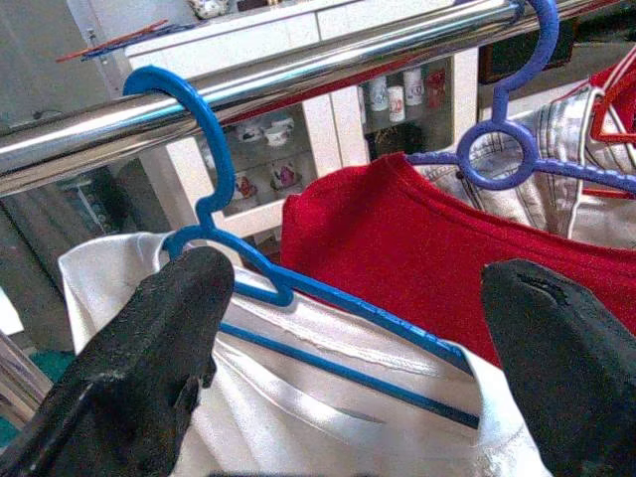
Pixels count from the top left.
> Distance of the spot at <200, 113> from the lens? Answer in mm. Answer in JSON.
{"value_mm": 128}
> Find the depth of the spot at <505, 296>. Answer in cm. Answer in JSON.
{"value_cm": 9.0}
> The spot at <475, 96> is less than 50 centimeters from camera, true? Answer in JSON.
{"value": false}
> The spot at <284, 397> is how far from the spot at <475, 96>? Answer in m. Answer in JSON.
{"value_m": 0.928}
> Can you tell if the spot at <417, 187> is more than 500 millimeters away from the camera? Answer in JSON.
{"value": false}
